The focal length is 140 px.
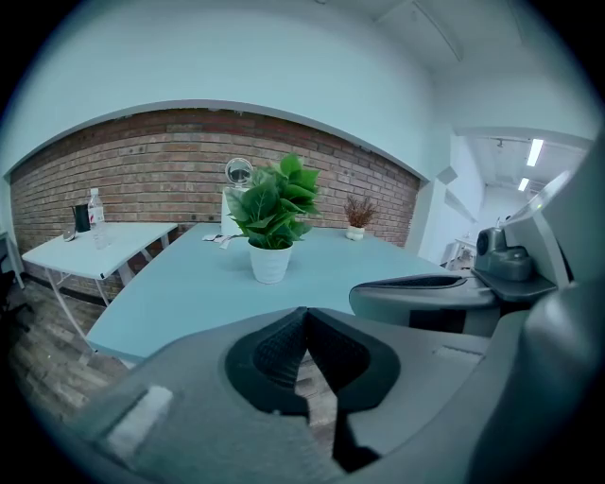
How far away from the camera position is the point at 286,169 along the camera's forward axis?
25.7 cm

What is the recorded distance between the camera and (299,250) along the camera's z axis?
550mm

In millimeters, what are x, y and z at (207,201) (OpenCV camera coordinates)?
(-549, -219, 713)

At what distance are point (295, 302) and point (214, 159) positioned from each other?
0.840 m

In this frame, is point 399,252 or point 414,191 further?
point 414,191

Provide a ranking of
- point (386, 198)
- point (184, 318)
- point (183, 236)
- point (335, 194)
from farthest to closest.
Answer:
point (386, 198) > point (335, 194) > point (183, 236) > point (184, 318)

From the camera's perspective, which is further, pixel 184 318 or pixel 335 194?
pixel 335 194

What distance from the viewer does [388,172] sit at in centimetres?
111.6

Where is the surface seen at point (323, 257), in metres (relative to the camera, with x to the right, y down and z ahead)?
(0.074, 0.064, 0.510)

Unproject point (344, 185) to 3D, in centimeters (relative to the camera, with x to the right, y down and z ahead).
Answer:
(30.5, -40.3, 99.9)

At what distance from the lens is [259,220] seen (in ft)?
0.870

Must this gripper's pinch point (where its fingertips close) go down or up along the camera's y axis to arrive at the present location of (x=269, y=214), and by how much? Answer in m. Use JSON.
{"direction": "up", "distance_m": 0.103}

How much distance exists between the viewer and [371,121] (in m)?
0.769

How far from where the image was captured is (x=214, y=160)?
65.6 cm

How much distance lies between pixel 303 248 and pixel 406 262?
1.563 feet

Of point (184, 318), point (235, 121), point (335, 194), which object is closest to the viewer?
point (184, 318)

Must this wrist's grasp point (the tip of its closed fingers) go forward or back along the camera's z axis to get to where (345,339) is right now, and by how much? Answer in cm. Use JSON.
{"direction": "back", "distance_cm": 4.6}

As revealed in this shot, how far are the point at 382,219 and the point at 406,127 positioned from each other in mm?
885

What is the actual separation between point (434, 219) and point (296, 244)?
1777 millimetres

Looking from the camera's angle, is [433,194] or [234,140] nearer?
[234,140]

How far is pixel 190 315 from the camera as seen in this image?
19.1cm

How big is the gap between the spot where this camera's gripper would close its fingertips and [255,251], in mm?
211

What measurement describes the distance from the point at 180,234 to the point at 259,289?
77.0cm

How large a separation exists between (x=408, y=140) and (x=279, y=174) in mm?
1411

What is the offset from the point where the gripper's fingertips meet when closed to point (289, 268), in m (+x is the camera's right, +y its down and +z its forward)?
(-0.047, 0.030, 0.293)

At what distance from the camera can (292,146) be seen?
2.565 ft

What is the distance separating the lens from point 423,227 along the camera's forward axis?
1344 millimetres
